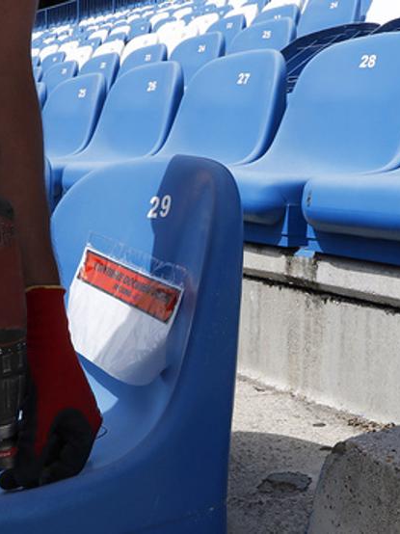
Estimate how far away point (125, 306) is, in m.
0.962
